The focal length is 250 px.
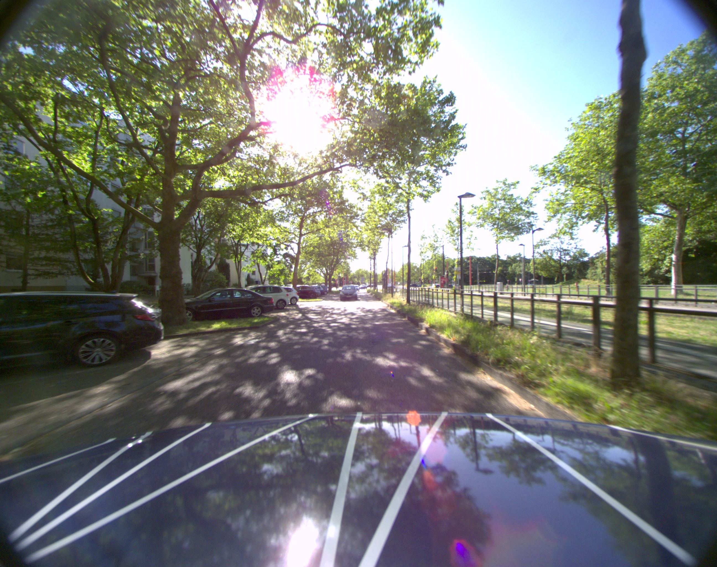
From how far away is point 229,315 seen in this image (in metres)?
11.2

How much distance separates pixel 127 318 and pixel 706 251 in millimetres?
51262

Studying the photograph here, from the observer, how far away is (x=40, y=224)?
19598 mm

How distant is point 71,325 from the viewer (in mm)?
4631

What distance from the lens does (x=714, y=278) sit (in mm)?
27806

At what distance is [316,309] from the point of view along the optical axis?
17.6 metres

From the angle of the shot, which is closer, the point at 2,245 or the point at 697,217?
the point at 2,245

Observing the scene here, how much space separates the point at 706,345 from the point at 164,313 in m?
14.7

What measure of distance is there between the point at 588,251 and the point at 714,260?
17953 millimetres

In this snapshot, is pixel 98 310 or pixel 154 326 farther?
pixel 154 326

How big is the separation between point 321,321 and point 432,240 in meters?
41.0

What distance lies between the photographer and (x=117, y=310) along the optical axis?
5126mm

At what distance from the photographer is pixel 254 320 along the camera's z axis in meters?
11.3

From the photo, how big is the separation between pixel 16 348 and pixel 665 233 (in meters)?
44.6

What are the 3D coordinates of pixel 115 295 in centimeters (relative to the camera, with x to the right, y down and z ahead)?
(-1472, 54, 1519)

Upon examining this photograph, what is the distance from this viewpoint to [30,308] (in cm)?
450

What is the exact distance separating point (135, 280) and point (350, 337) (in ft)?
108

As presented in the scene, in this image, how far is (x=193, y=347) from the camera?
6977mm

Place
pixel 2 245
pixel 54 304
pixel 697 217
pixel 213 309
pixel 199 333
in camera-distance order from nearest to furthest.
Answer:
pixel 54 304
pixel 199 333
pixel 213 309
pixel 2 245
pixel 697 217

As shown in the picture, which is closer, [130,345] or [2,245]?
[130,345]

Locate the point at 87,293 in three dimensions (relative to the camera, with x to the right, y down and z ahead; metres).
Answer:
(-23.38, 0.65, 21.62)

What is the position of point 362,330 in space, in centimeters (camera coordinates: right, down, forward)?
(8, 161, 921)

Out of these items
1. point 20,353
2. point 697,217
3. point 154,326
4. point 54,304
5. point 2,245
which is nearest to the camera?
point 20,353
